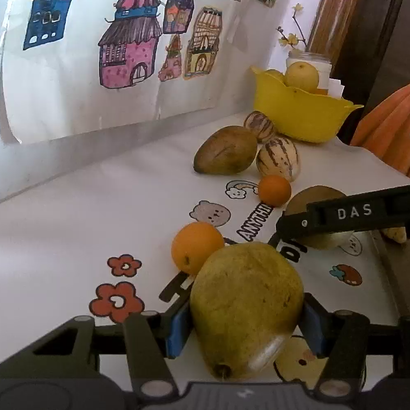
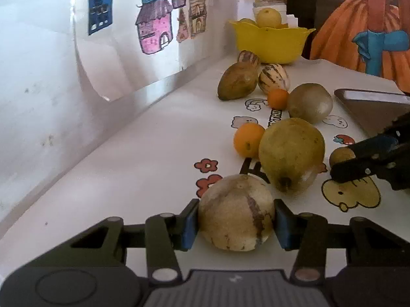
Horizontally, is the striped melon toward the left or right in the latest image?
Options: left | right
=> right
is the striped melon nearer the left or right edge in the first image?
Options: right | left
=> right
